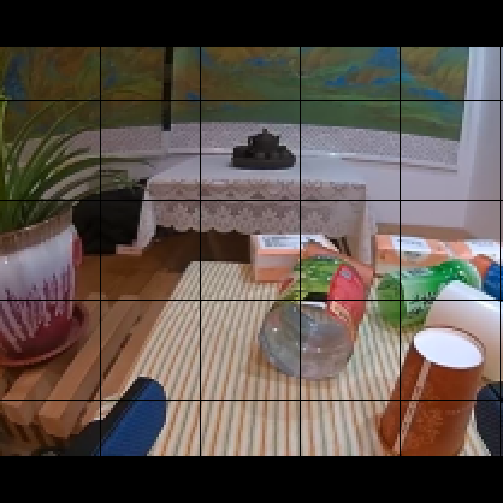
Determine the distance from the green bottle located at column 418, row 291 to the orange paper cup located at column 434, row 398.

190 millimetres

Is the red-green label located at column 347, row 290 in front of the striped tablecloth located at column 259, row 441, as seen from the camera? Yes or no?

No

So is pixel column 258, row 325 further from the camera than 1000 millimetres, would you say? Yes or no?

No

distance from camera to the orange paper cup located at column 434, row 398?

206 millimetres

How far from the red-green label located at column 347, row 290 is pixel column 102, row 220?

1307 millimetres

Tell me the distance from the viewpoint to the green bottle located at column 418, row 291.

376 millimetres

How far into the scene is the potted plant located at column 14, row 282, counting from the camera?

310 millimetres

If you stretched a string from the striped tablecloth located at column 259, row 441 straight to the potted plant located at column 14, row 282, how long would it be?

265 millimetres

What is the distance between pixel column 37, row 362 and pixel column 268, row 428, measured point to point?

279 millimetres

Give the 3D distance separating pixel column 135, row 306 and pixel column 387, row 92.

1632 millimetres

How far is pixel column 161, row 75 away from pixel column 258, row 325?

1680 millimetres

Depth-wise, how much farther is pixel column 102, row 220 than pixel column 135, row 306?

919 millimetres

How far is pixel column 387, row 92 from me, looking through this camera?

1637 millimetres

